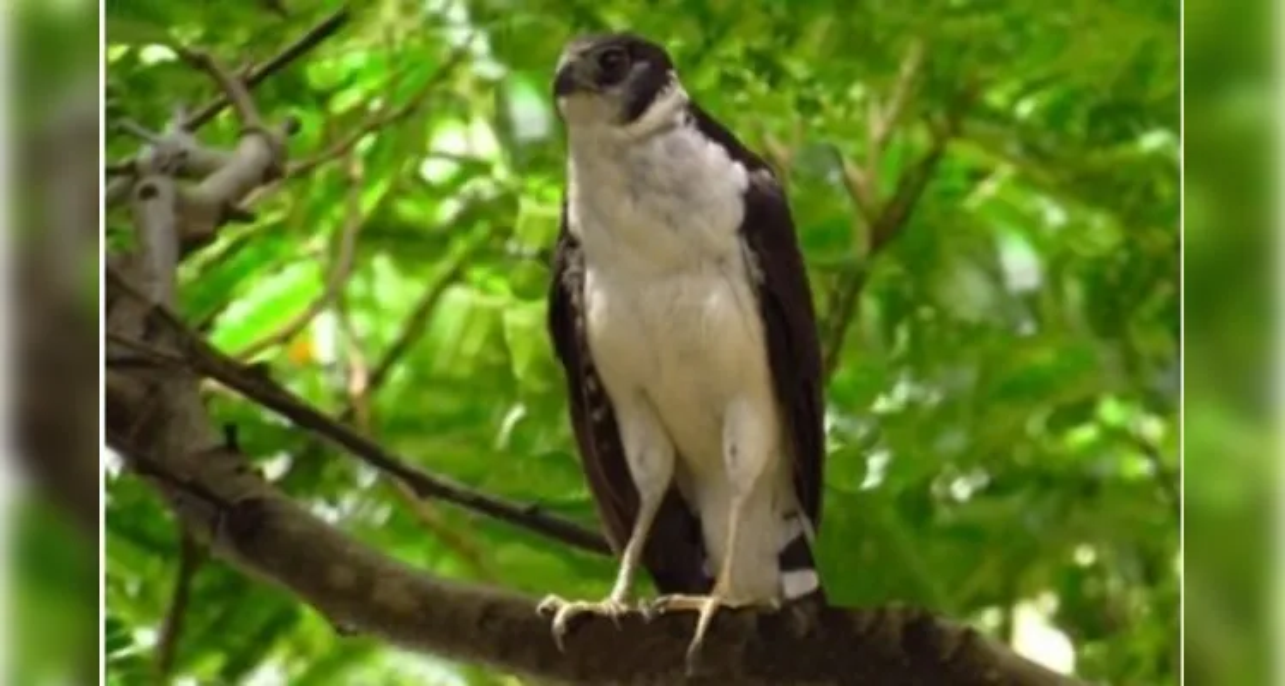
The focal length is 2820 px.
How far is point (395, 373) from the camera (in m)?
1.567
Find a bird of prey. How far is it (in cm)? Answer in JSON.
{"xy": [685, 342], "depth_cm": 153.0}
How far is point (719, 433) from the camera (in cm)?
155.2
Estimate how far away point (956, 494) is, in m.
1.573
